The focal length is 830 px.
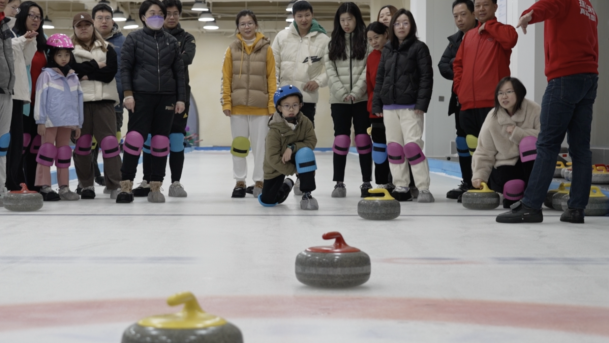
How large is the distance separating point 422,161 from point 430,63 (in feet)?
2.44

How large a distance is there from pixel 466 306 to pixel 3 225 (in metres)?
3.06

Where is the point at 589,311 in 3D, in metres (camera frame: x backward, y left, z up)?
(-2.41, -0.82, -0.40)

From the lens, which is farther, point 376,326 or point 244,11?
point 244,11

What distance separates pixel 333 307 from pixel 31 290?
3.31ft

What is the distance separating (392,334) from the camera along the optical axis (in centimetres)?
211

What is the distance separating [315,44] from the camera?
693cm

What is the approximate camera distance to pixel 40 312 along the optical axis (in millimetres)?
2349

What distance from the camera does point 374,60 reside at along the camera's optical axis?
22.0 feet

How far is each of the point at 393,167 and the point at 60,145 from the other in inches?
101

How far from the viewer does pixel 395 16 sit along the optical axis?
6.36 metres

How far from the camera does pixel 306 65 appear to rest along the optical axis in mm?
6916

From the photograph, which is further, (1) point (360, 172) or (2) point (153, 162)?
(1) point (360, 172)

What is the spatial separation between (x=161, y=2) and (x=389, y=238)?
3431mm

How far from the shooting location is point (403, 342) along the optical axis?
2015mm

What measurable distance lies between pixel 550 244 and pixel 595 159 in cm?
531

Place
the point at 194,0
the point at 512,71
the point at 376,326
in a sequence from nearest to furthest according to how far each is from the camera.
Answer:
1. the point at 376,326
2. the point at 512,71
3. the point at 194,0

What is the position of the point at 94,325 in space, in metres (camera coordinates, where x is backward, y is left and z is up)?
(-2.18, 0.56, -0.41)

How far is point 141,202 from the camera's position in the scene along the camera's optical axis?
6239 millimetres

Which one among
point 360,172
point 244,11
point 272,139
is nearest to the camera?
point 272,139

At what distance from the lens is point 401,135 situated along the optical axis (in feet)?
20.7

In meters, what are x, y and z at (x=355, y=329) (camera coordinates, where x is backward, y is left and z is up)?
(-2.15, -0.13, -0.41)
